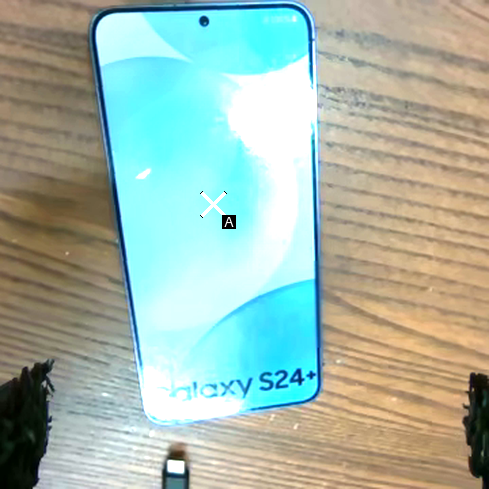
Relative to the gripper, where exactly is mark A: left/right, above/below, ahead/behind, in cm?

Left: 1.7cm, up: 1.4cm and forward: 8.2cm

